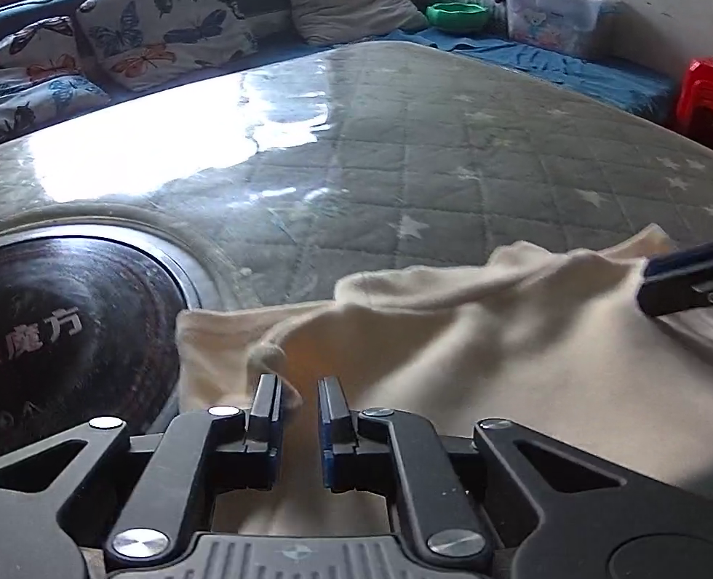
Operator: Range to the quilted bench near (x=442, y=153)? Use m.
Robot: 0.410
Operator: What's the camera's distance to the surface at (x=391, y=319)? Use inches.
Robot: 8.2
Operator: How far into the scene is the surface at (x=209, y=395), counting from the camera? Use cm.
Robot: 21.2
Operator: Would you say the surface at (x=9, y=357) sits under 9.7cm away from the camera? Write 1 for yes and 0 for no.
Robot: 0
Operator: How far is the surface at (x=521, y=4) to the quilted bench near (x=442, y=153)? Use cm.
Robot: 189.0
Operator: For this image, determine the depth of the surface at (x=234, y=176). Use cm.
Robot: 38.1
